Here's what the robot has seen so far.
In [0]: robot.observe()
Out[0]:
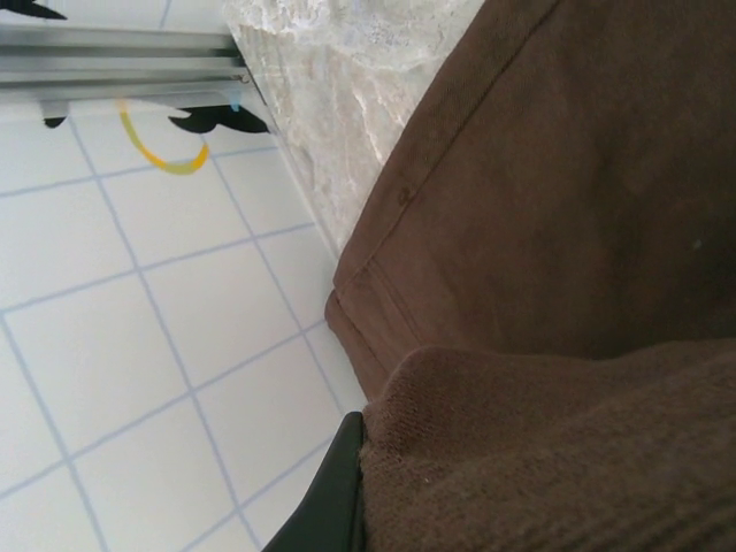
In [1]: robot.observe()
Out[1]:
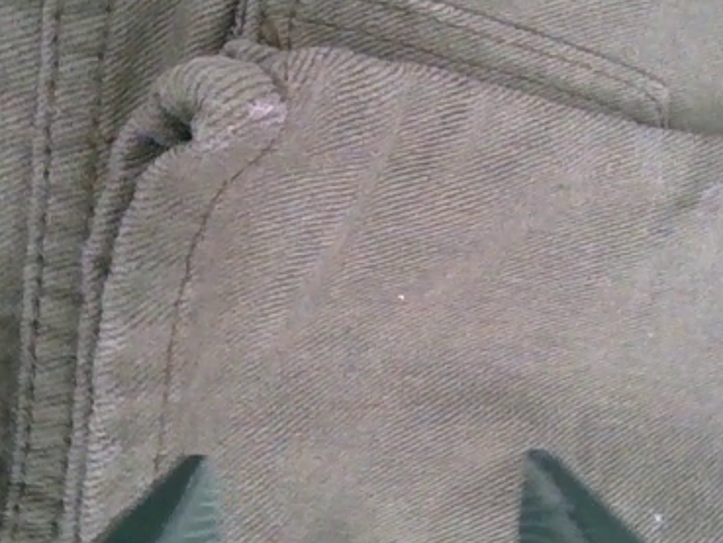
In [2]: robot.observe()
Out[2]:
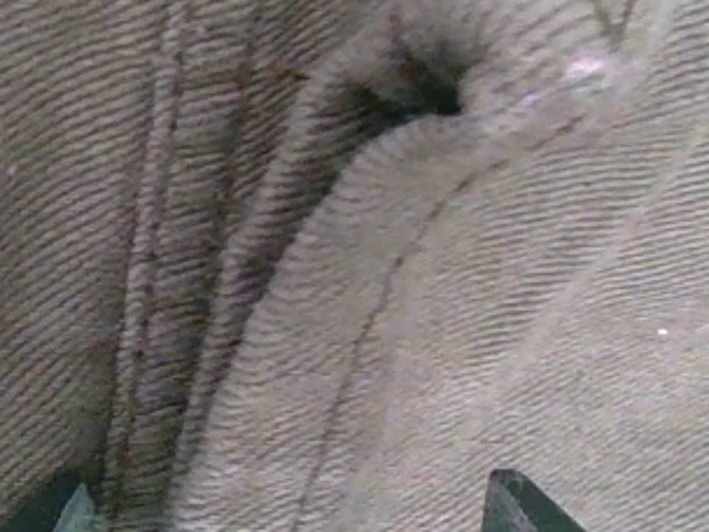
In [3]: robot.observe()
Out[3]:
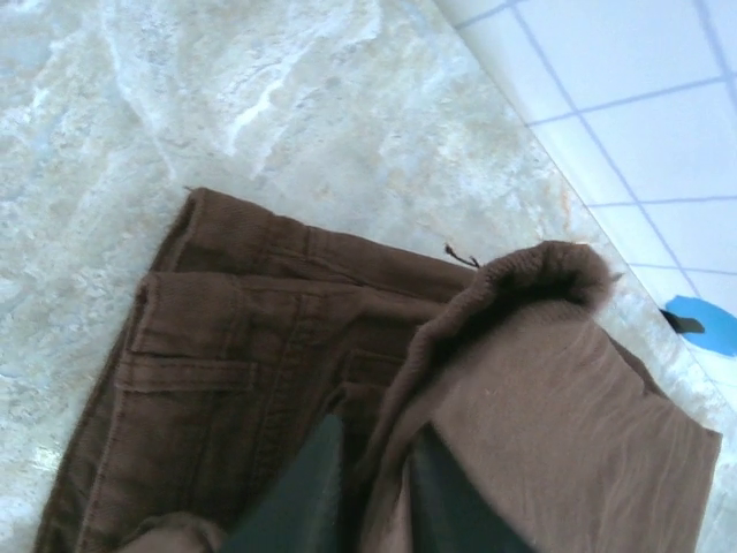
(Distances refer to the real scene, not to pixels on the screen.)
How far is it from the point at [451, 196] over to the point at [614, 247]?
15.9 cm.
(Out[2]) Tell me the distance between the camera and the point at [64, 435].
9.5 cm.
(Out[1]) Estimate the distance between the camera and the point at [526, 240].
17.5 cm.
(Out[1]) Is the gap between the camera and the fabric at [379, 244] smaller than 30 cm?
Yes.
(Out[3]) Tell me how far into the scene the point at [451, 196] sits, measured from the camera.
25.5 cm.
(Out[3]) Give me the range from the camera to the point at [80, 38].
16.5 cm.
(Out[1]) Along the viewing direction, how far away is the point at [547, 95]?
17.4 cm.
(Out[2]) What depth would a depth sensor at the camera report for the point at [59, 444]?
9.6 cm.
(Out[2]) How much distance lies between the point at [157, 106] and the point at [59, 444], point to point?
3.7 cm.
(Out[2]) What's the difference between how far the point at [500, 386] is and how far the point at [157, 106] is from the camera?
2.4 cm.
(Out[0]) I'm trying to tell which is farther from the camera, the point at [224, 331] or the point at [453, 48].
The point at [224, 331].
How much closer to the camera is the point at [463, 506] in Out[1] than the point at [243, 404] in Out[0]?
13.6 cm.
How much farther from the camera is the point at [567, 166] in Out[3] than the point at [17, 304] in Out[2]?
20.0 cm.
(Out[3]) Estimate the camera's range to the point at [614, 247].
33.4 cm.
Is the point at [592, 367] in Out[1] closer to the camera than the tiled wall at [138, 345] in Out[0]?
Yes.
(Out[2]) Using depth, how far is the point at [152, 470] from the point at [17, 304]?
2.3 cm.
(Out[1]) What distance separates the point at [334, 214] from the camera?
15.3 cm.
